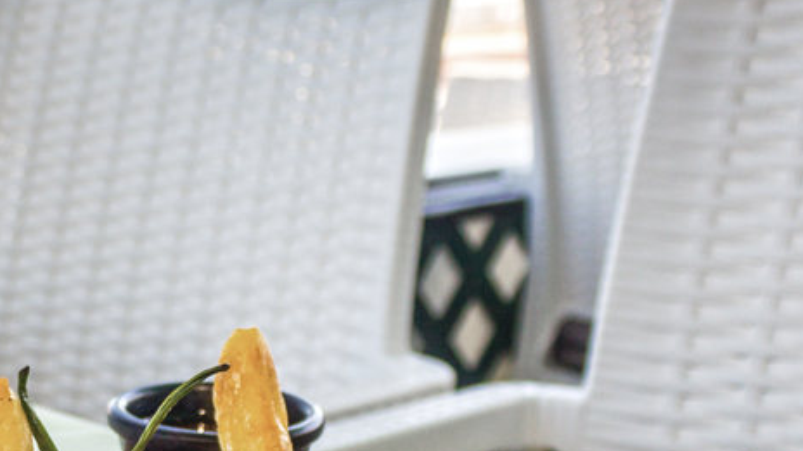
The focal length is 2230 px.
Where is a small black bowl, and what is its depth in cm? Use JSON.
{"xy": [189, 443], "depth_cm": 65.5}
